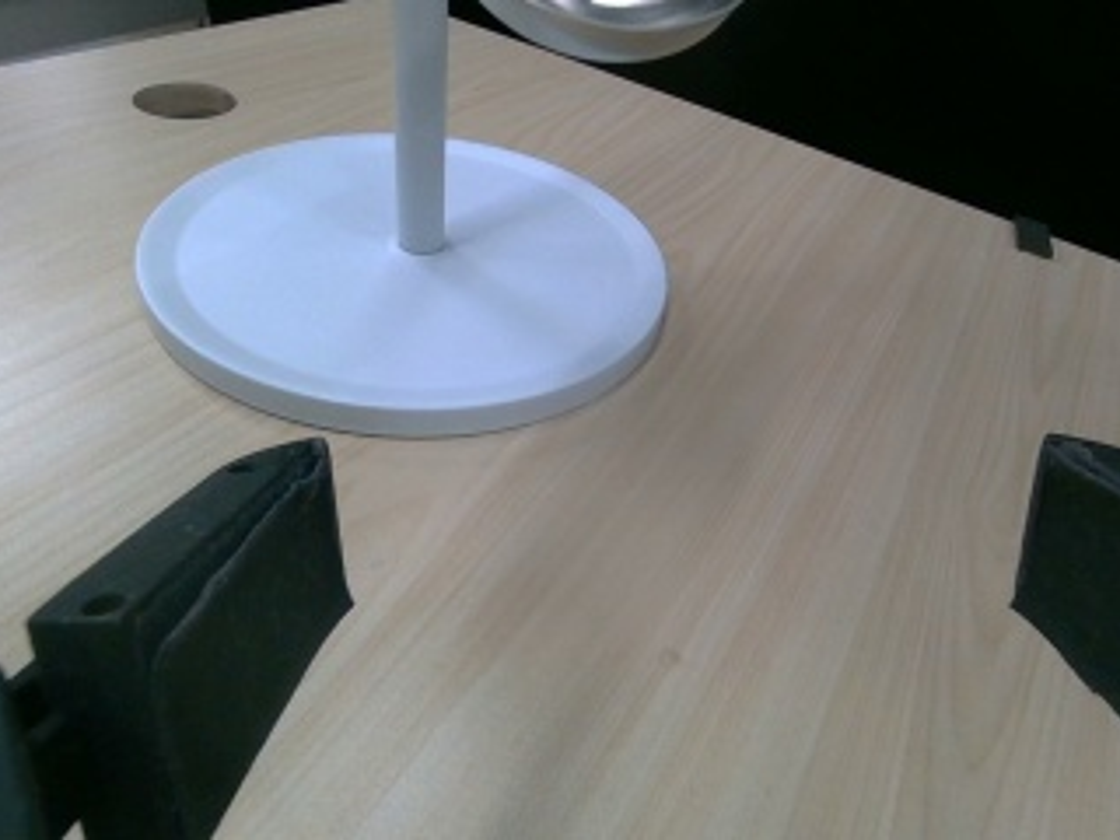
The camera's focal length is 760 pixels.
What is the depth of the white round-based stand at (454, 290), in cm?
28.4
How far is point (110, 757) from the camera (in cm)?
6.1
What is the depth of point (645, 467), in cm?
25.9
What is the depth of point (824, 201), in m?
0.44
